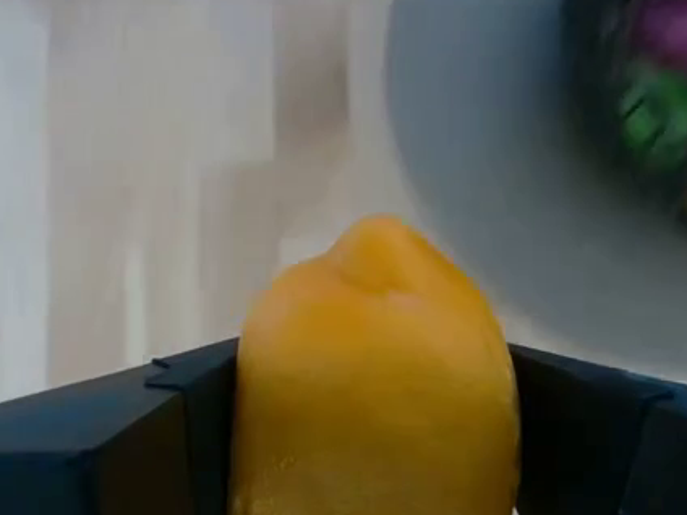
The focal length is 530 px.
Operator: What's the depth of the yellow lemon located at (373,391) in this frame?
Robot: The camera is 84 mm from the yellow lemon located at (373,391).
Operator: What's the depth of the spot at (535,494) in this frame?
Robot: The camera is 93 mm from the spot at (535,494).
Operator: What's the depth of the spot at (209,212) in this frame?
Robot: The camera is 317 mm from the spot at (209,212).
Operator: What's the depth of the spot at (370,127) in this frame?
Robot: The camera is 330 mm from the spot at (370,127).
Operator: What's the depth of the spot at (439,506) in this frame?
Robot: The camera is 86 mm from the spot at (439,506).
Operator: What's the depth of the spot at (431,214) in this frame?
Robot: The camera is 321 mm from the spot at (431,214).
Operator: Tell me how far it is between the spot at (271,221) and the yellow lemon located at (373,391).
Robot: That's roughly 242 mm.
